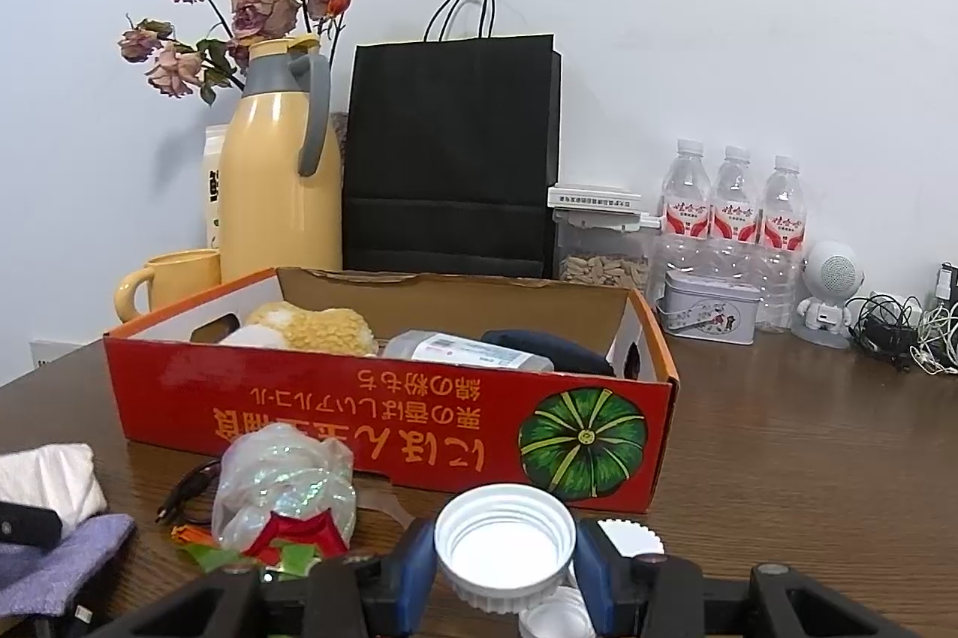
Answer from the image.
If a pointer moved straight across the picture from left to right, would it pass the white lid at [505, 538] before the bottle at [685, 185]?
yes
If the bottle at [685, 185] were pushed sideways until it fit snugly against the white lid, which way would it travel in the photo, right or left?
left
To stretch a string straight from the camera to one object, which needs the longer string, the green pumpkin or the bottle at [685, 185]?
the bottle
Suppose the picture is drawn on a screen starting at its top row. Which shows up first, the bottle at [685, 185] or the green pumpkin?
the bottle
